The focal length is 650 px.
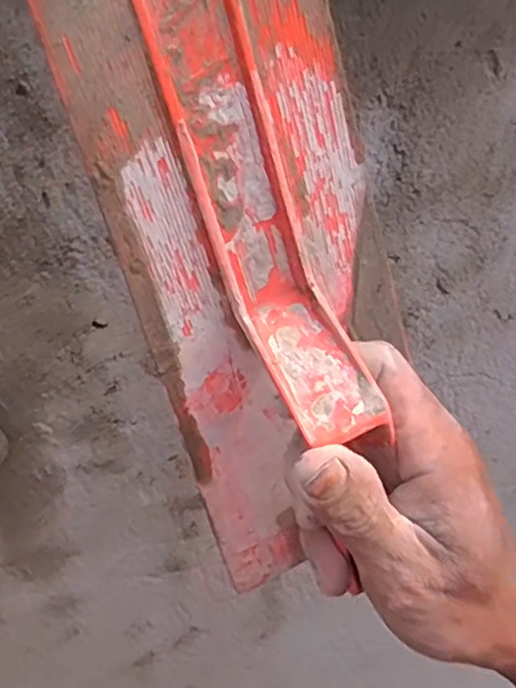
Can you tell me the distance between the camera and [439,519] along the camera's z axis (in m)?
0.23

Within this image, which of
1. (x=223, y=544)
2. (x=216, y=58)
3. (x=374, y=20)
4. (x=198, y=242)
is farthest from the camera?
(x=223, y=544)

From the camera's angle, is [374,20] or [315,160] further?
[374,20]

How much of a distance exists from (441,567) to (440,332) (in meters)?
0.20

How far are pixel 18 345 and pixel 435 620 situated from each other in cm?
24.3

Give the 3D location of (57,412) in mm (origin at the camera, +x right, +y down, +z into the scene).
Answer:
(-118, 40, 387)

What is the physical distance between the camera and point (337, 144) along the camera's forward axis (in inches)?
8.95

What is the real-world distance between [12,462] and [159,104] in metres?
0.28

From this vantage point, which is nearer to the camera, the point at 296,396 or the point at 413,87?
the point at 296,396

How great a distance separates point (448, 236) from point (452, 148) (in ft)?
0.17

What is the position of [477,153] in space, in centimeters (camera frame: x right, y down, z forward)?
(11.0, -9.6, 32.6)

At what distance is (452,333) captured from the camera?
0.40 metres

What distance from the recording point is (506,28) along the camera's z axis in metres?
0.29

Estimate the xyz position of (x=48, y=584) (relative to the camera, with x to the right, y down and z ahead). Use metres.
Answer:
(-0.152, 0.173, 0.487)

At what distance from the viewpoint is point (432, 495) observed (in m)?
0.23

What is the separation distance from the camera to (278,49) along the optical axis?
202 millimetres

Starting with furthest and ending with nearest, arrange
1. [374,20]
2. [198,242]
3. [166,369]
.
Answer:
[374,20], [166,369], [198,242]

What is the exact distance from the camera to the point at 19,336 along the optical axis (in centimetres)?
34.9

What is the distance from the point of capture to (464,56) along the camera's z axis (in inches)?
11.52

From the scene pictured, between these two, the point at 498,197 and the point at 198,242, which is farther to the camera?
the point at 498,197

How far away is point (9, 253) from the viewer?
31.6 centimetres

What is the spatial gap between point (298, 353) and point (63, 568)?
0.33 m
